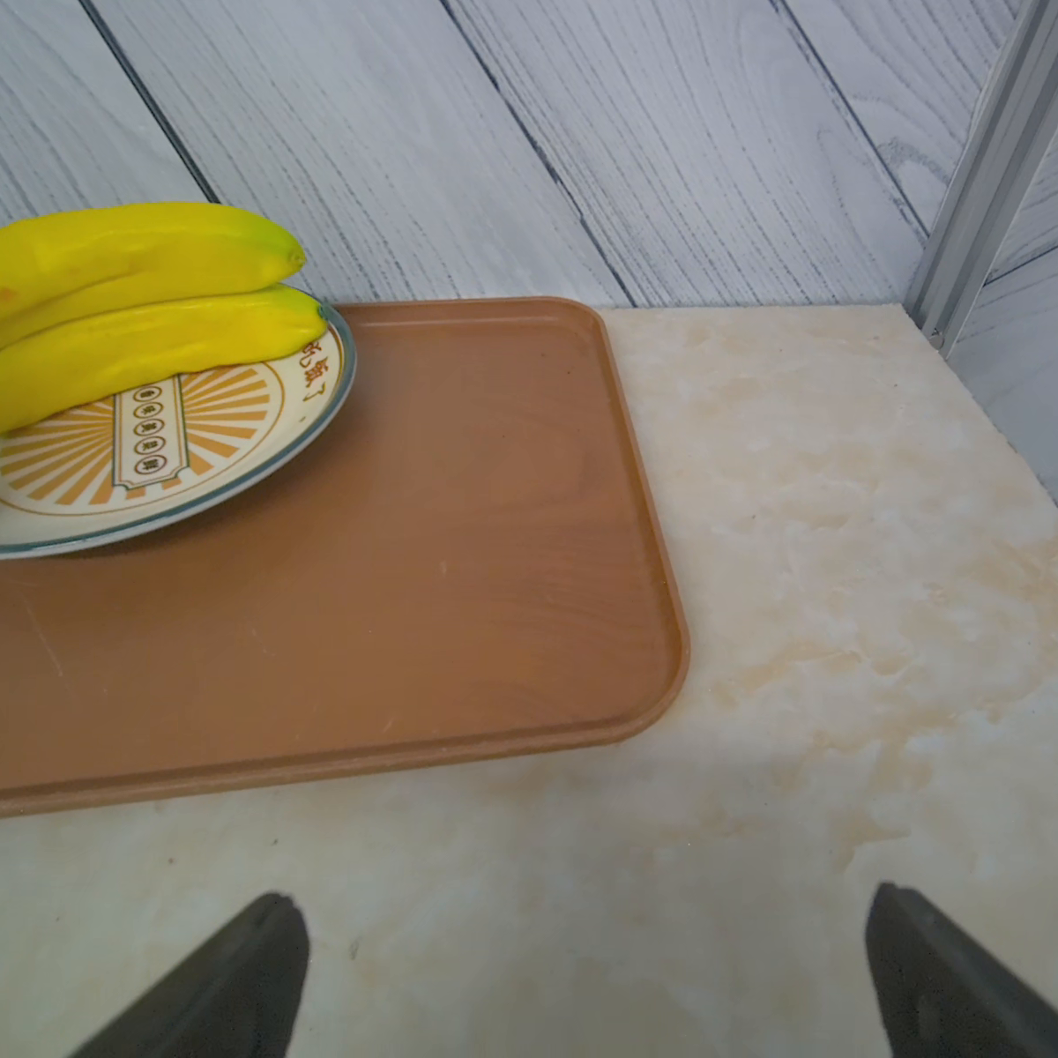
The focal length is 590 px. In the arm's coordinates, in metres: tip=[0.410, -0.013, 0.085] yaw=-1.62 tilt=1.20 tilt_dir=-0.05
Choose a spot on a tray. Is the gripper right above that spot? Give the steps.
Tray: pixel (303, 641)
Going straight down, the gripper lands at: (589, 991)
Gap right in the image ≈ -0.103 m
Gap up in the image ≈ 0.094 m
Image right, in the arm's axes = (cos(yaw), sin(yaw)) = (cos(-1.62), sin(-1.62)) = (-0.049, -0.999)
Image up, in the arm's axes = (-sin(yaw), cos(yaw)) = (0.999, -0.049)
Move = gap right × image right + gap up × image up = -0.103 × (-0.049, -0.999) + 0.094 × (0.999, -0.049) = (0.099, 0.098) m
New position = tip + move = (0.410, -0.013) + (0.099, 0.098) = (0.509, 0.085) m
Distance to move = √(0.099² + 0.098²) = 0.139 m
Lined up (within 0.02 m)? 0.139 ≥ 0.02, so no
